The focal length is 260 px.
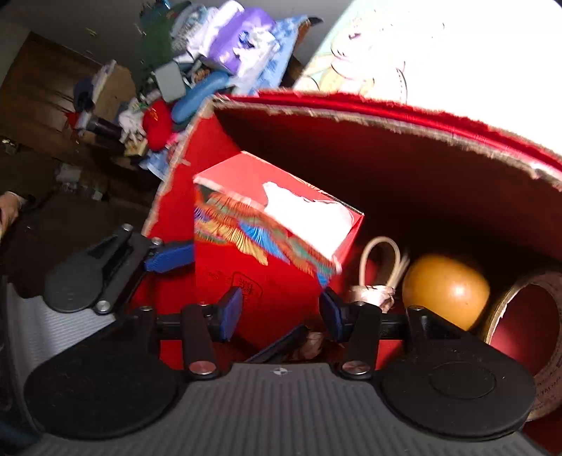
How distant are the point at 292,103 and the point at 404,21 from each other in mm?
283

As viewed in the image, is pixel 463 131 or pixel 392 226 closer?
pixel 463 131

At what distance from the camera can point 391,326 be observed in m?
0.085

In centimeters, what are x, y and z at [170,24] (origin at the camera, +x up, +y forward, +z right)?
(45.1, 41.2, -24.6)

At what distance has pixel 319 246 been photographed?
0.108 metres

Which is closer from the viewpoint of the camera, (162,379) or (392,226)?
(162,379)

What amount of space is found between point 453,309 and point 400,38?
0.998 ft

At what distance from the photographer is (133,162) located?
70.3cm

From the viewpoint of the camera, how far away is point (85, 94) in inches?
29.13

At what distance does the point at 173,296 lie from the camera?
20.5 cm

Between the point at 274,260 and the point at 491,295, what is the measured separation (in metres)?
0.123

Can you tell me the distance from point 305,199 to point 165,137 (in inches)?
20.74

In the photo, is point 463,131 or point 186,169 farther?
point 186,169

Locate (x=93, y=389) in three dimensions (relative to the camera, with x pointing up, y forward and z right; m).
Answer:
(-0.036, 0.038, -0.041)

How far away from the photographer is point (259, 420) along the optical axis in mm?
40

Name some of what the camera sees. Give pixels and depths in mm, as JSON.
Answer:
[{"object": "large red cardboard box", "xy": [386, 147], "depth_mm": 101}, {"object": "round orange-brown gourd", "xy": [444, 289], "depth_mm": 118}]

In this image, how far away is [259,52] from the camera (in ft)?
1.352

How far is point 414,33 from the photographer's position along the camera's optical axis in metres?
0.222
